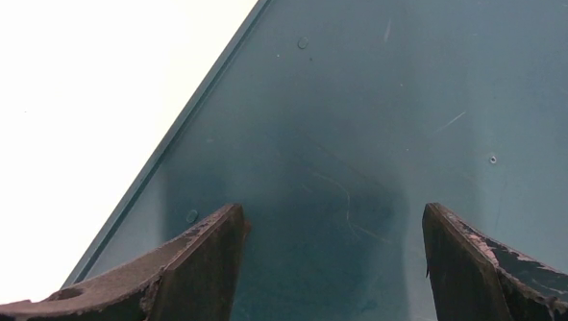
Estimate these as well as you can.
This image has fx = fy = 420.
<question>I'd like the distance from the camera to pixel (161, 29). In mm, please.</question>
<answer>about 200 millimetres</answer>
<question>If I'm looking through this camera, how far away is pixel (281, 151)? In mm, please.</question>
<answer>about 184 millimetres</answer>
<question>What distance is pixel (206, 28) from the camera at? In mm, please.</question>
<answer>about 198 millimetres</answer>
